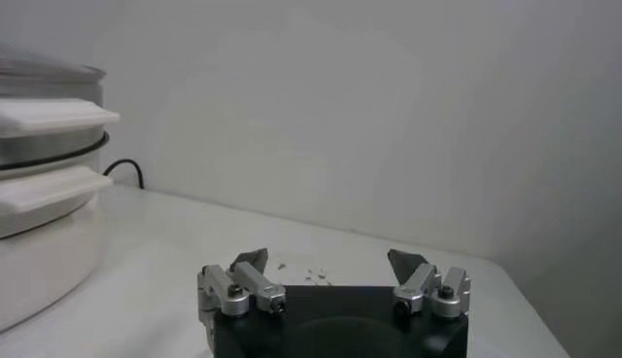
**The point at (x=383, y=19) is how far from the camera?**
0.466 m

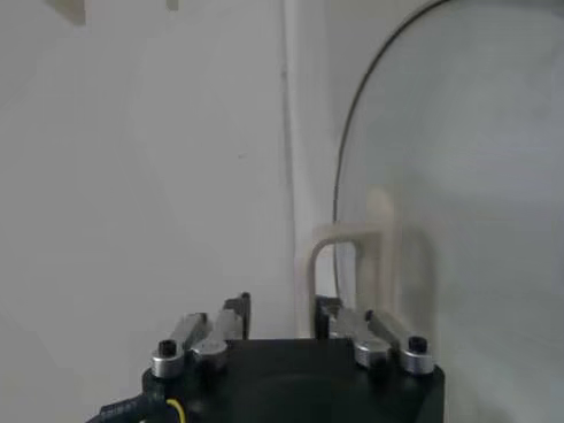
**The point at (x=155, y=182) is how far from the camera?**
0.519 m

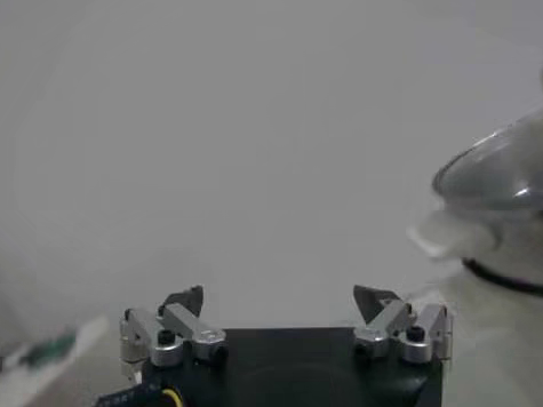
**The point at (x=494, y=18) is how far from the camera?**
0.571 m

